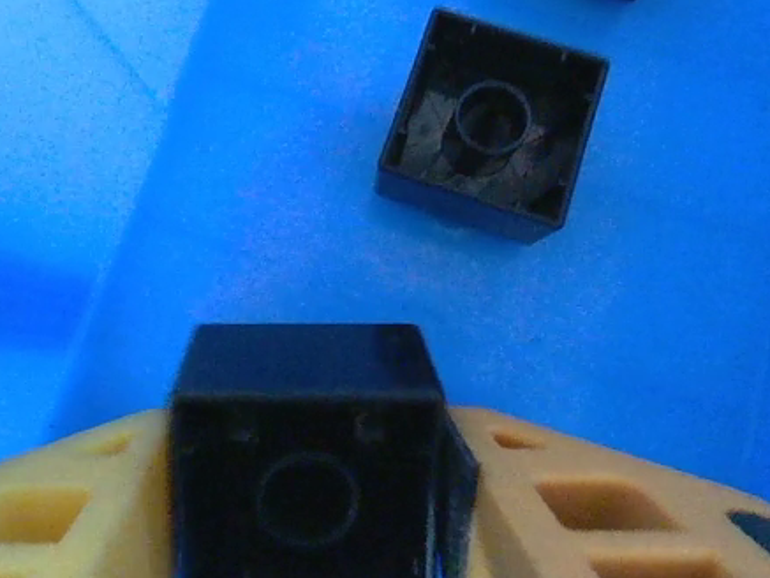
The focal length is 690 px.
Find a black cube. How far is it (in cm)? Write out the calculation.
Position in the image: (300, 397)
Endpoints: (171, 465), (439, 465)
Span in the image = 439 - 171 = 268 px
Real span: about 3.1 cm
Depth = focal length * real span / span in the image = 690 * 3.1 / 268 = 8.0 cm
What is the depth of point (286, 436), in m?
0.08
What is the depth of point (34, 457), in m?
0.08
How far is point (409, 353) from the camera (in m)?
0.09
